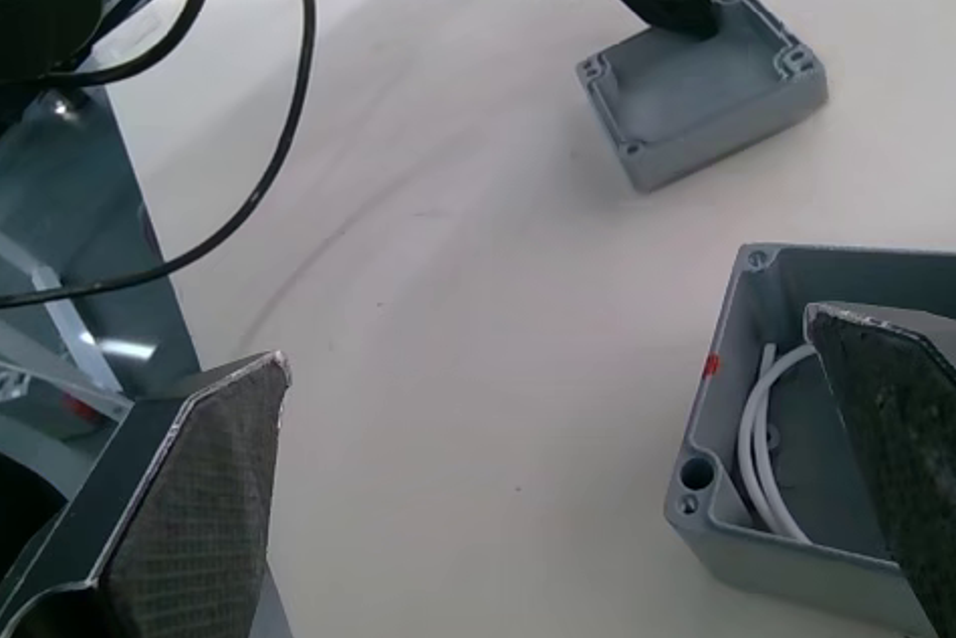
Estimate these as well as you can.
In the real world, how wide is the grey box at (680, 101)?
Approximately 7.6 centimetres
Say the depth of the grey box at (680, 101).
Approximately 29.7 centimetres
